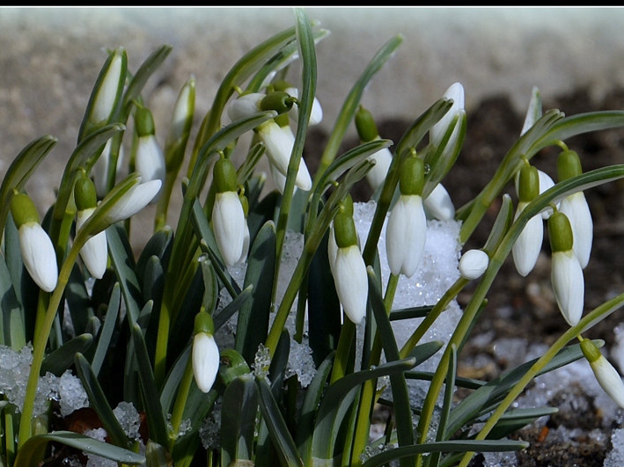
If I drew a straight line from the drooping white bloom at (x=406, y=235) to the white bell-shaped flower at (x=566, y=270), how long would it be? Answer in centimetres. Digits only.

3.9

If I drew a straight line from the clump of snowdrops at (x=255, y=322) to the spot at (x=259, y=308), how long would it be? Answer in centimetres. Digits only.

0.4

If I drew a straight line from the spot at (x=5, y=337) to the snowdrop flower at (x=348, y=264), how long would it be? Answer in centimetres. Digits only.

10.4

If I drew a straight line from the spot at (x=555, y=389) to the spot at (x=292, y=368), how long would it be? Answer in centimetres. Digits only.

15.1

